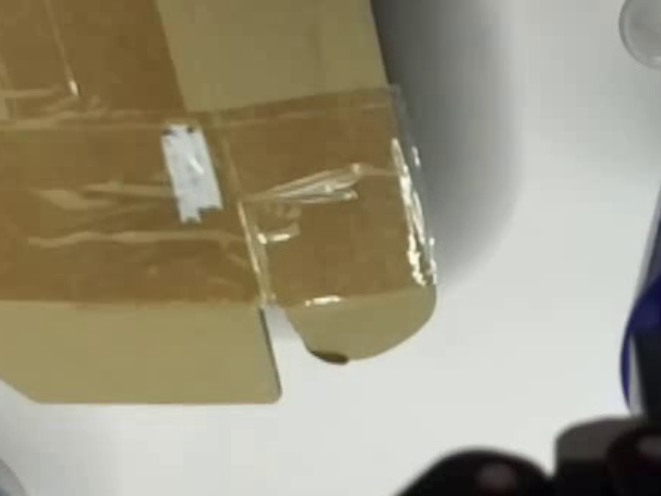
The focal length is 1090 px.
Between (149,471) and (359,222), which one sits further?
(149,471)

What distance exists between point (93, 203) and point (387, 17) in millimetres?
92

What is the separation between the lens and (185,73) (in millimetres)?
265

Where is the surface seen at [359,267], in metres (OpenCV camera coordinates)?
(0.008, 0.005, 0.278)

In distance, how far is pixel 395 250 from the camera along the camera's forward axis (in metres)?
0.274

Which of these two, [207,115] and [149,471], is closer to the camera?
[207,115]

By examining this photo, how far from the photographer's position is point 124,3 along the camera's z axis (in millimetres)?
263

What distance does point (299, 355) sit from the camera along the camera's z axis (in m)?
0.365

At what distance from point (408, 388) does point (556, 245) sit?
7.2cm

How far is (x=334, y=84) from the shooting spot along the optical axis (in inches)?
10.10

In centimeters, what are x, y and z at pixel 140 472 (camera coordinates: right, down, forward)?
(-6.5, 7.9, 40.6)

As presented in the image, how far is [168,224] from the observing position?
28.6 centimetres

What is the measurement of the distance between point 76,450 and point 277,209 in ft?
0.572

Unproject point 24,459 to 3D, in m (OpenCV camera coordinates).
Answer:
(-0.105, 0.075, 0.418)

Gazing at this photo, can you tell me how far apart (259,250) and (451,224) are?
71 millimetres

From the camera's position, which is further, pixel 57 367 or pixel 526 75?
pixel 57 367

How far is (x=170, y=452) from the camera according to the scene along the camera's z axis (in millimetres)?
398

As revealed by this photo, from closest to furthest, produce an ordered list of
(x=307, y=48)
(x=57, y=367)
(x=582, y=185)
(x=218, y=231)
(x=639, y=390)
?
1. (x=639, y=390)
2. (x=307, y=48)
3. (x=218, y=231)
4. (x=582, y=185)
5. (x=57, y=367)

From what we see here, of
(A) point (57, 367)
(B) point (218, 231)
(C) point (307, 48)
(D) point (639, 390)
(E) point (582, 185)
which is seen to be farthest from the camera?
(A) point (57, 367)

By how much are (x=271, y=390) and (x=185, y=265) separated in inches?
1.73

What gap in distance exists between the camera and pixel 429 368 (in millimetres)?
352

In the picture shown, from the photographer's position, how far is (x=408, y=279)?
27.7 cm

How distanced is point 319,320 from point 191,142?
5.6 cm
